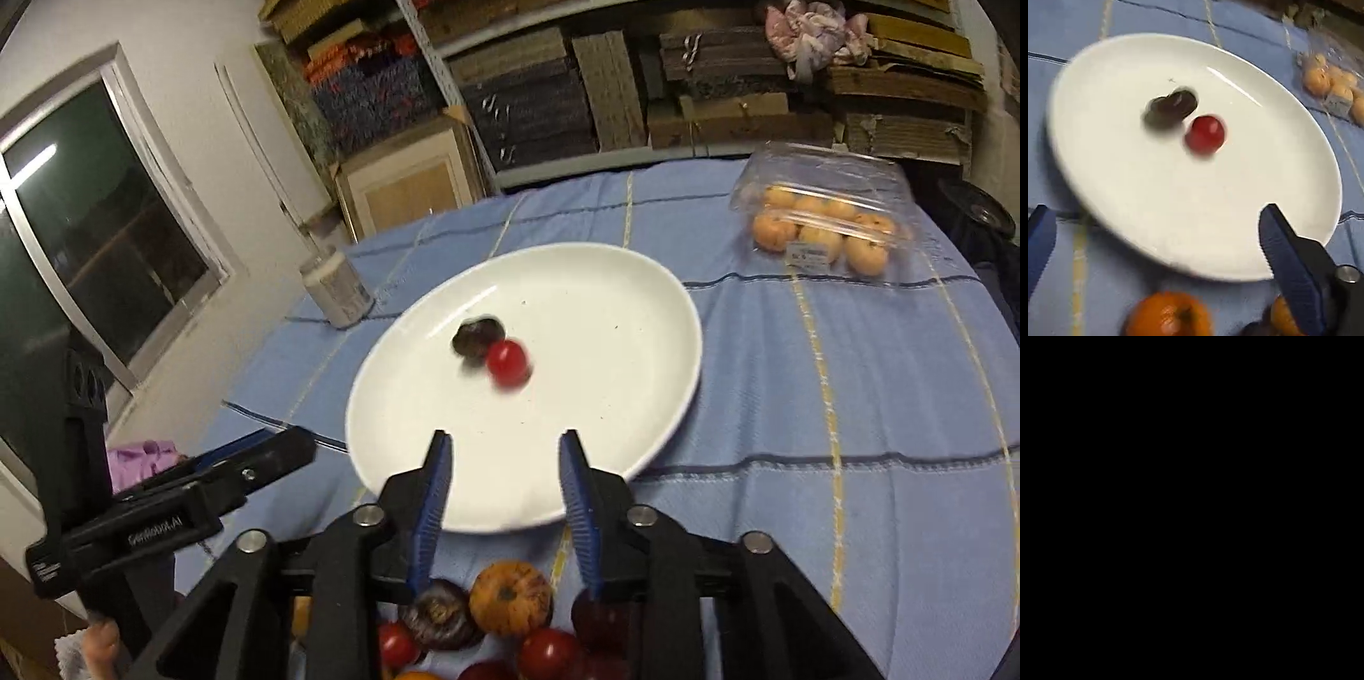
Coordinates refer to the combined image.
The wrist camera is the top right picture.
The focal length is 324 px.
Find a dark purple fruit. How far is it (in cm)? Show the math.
Location: (1170, 106)
Edge pixels: (1165, 97), (1177, 127)
Apparent size = √((1177 − 1165)² + (127 − 97)²) = 32 px
Real size ≈ 2.8 cm
Depth = focal length × real size ÷ apparent size = 324 × 2.8 ÷ 32 = 28.3 cm
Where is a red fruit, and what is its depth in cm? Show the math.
Location: (1204, 134)
Edge pixels: (1195, 154), (1217, 117)
Apparent size = √((1217 − 1195)² + (154 − 117)²) = 43 px
Real size ≈ 3.6 cm
Depth = focal length × real size ÷ apparent size = 324 × 3.6 ÷ 43 = 27.1 cm
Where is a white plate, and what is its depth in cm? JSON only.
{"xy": [1226, 212], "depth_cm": 23.9}
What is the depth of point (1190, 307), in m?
0.148
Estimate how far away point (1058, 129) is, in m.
0.205
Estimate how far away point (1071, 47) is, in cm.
33.1
